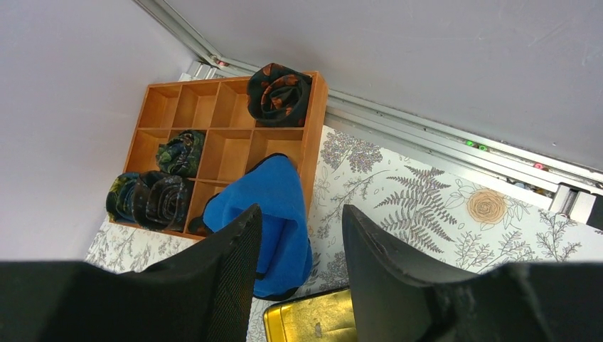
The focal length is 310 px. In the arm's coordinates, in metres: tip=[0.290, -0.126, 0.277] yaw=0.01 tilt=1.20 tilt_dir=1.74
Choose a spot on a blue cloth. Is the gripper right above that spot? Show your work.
Blue cloth: at (269, 187)
Spot straight below the gripper: (387, 246)
Error right in the picture ≈ -0.115 m
Error up in the picture ≈ 0.065 m
Picture right, in the arm's axes = (cos(yaw), sin(yaw)) = (cos(0.01), sin(0.01)) = (1.000, 0.010)
Picture up, in the arm's axes = (-sin(yaw), cos(yaw)) = (-0.010, 1.000)
Move = error right · picture right + error up · picture up = -0.115 · (1.000, 0.010) + 0.065 · (-0.010, 1.000) = (-0.116, 0.064) m
Goal = tip + move = (0.290, -0.126) + (-0.116, 0.064) = (0.174, -0.062) m
Distance to move = √((-0.116)² + 0.064²) = 0.132 m
Lined up (within 0.02 m)? 0.132 ≥ 0.02, so no
